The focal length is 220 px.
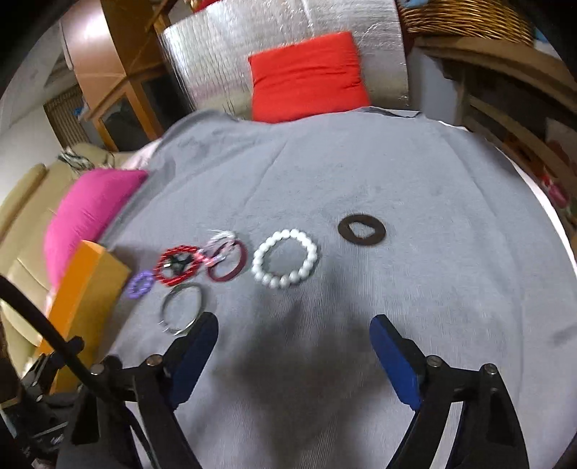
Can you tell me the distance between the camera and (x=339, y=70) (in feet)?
1.731

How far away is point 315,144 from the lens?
38.4cm

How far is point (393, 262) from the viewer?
0.193m

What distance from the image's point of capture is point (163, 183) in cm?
48.4

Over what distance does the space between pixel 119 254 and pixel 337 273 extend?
416 mm

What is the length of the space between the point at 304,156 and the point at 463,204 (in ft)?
0.863

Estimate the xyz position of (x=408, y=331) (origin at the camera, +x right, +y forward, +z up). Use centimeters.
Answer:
(9.1, 15.1, -6.0)

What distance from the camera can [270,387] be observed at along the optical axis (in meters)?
0.149

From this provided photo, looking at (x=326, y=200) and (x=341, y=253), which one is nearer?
(x=341, y=253)

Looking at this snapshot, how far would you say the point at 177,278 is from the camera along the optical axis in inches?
9.62

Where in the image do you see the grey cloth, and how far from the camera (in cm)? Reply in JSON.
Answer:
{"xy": [397, 173], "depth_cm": 27.2}

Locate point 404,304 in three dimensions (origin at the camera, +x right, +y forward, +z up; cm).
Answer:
(9.4, 16.6, -4.1)

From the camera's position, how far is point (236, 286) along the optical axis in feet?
0.716

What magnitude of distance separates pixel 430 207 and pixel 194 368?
0.268 m

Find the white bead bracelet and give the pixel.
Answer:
[285,259]

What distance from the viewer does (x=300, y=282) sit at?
20.3 cm

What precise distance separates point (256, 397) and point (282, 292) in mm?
96

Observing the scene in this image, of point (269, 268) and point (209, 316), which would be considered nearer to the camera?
point (209, 316)

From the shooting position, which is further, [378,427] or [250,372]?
[250,372]
